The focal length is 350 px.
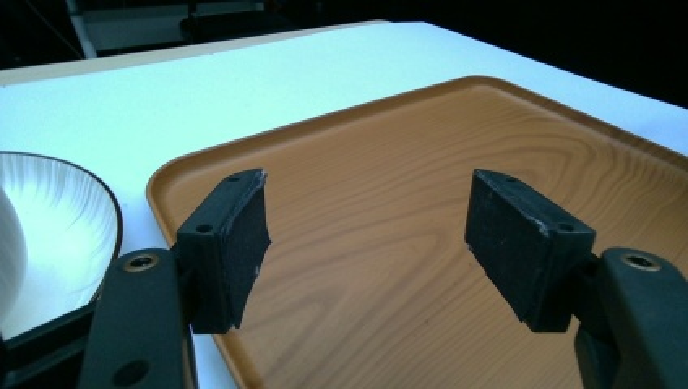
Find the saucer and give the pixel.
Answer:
[73, 211]

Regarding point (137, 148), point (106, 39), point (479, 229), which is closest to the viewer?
point (479, 229)

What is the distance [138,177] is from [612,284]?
25.2cm

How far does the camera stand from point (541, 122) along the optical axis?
34.6cm

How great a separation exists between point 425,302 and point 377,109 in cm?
20.0

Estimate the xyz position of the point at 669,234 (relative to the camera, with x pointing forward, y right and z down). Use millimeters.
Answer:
(234, 217, 26)

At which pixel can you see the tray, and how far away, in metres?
(390, 201), 0.232 metres

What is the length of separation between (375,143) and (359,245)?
0.368 feet

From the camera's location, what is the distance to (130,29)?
4.652ft

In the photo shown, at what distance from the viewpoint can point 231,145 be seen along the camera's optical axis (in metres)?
0.251

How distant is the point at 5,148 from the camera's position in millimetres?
239

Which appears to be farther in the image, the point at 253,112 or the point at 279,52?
the point at 279,52

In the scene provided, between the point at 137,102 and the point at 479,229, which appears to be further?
the point at 137,102

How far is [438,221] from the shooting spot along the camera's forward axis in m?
0.222

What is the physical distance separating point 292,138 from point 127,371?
238mm

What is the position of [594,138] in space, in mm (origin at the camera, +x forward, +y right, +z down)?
(331, 237, -53)

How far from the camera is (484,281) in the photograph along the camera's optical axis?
0.189 meters

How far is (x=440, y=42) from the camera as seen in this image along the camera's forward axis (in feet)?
1.726

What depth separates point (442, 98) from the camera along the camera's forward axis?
14.43 inches
